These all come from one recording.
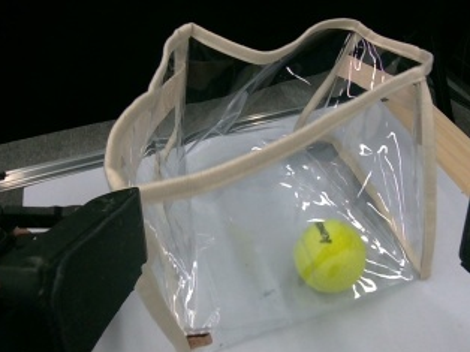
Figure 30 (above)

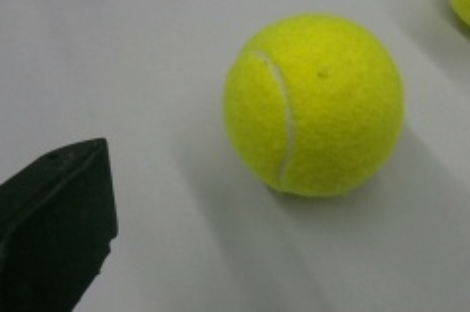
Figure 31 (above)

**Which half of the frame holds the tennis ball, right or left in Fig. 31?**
Right.

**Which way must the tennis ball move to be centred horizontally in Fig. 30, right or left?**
Left.

